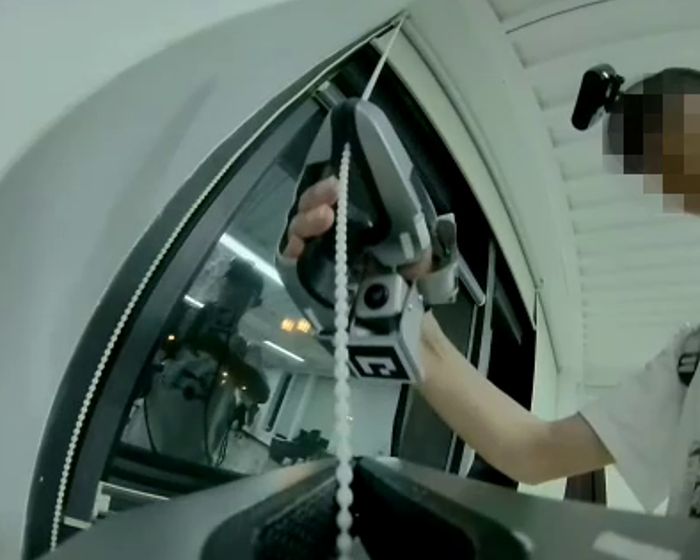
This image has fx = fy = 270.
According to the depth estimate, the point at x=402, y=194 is 17.1 centimeters from the camera.
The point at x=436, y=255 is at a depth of 20.5 centimeters.
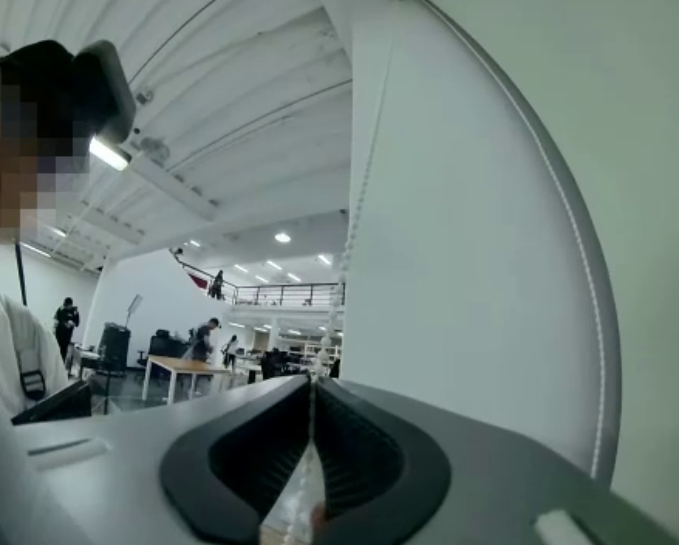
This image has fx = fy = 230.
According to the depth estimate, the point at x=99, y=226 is 222.2 centimeters from the camera.
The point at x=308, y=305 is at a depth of 452.1 centimeters.
